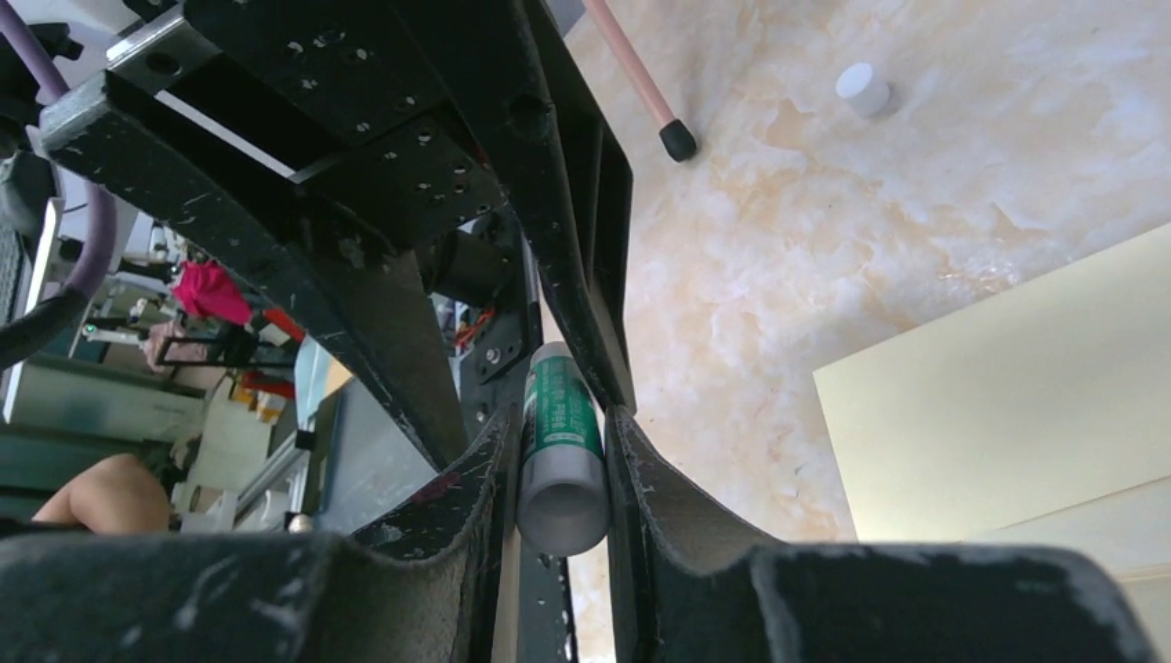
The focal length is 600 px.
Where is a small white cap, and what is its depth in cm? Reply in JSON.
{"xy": [863, 89], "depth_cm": 30.2}
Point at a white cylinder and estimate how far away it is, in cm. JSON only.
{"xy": [562, 503], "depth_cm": 9.0}
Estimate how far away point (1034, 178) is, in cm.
24.8
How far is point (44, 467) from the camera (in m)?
4.367
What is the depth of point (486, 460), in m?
0.104
